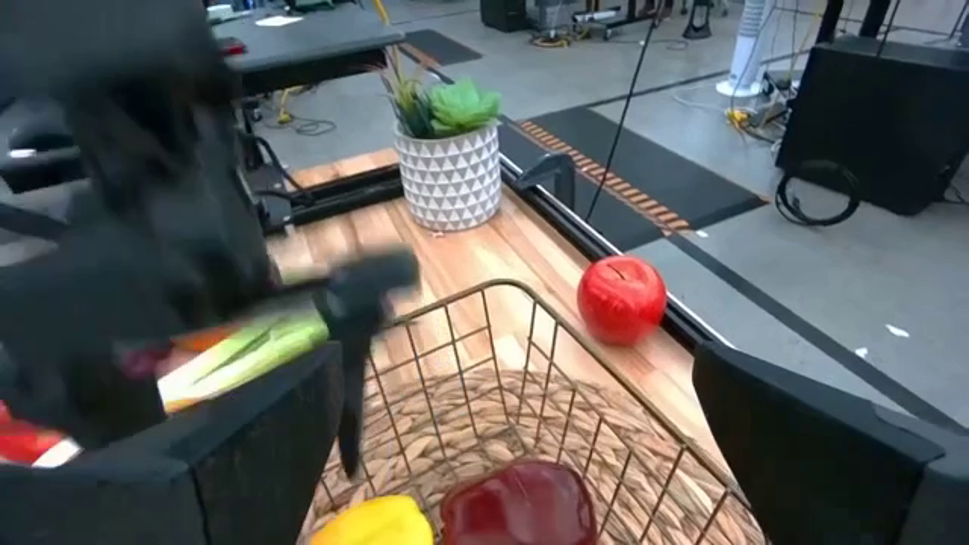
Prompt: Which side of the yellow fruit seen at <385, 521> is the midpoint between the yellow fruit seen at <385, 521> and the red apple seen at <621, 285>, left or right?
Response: Right.

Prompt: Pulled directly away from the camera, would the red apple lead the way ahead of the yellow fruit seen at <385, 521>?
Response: Yes.

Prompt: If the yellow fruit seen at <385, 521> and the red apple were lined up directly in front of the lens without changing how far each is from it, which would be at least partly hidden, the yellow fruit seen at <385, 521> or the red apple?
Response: The red apple.

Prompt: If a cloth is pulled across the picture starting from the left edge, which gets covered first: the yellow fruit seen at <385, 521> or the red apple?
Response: The yellow fruit.

